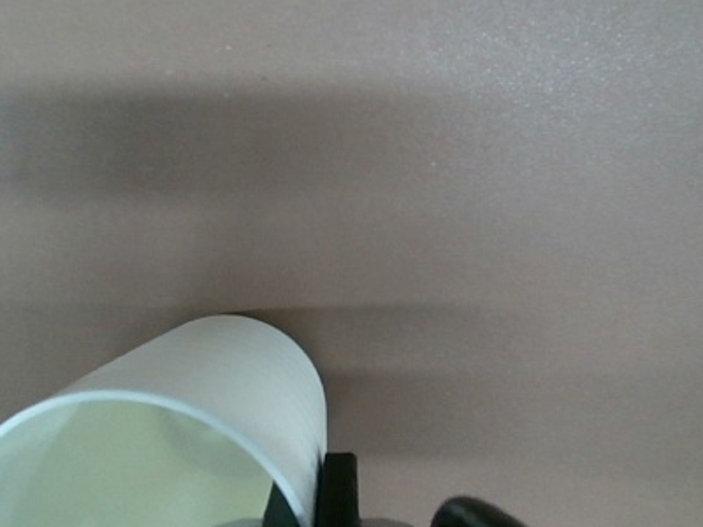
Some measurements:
Q: What's the distance from my viewpoint to the spot at pixel (297, 81)?
A: 4.9 inches
B: 7.4 inches
A: B
Q: I need to know: is the spot at pixel (545, 185) nearer the camera than the cup at (227, 369) is?
A: Yes
B: No
A: B
Q: Depth check: which is nearer the camera, the spot at pixel (654, 513) or the spot at pixel (670, 46)?
A: the spot at pixel (670, 46)
B: the spot at pixel (654, 513)
A: A
Q: Can you tell how far the spot at pixel (43, 46) is from the camera?
A: 3.4 inches
B: 16.0 inches
C: 1.6 inches
D: 7.4 inches
A: D
Q: Please report the distance between the lens and the spot at pixel (14, 166).
A: 16.4 inches
B: 7.7 inches
C: 3.6 inches
A: B
